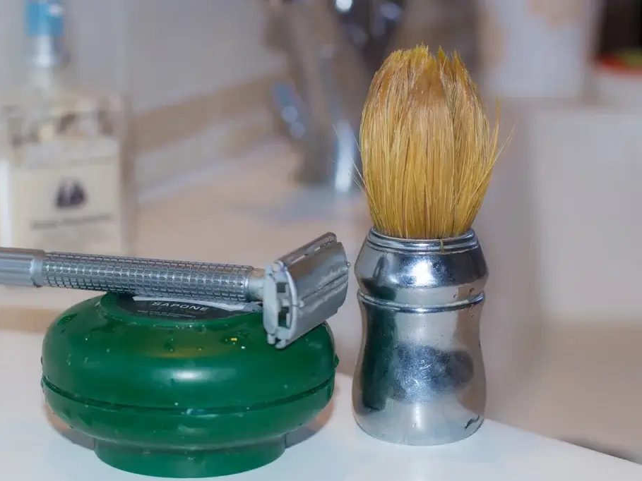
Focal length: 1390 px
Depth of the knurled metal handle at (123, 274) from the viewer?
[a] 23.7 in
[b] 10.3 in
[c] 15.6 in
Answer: c
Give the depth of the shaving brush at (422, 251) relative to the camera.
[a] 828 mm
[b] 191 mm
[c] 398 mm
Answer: c
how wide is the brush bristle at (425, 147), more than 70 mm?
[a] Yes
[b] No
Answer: b
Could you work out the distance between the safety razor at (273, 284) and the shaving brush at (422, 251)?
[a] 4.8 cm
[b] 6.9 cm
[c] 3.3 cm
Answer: a
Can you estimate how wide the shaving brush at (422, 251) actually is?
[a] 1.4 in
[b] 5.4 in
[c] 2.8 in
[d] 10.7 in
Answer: a
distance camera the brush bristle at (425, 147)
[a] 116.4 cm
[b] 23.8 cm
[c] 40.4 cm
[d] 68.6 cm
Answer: c
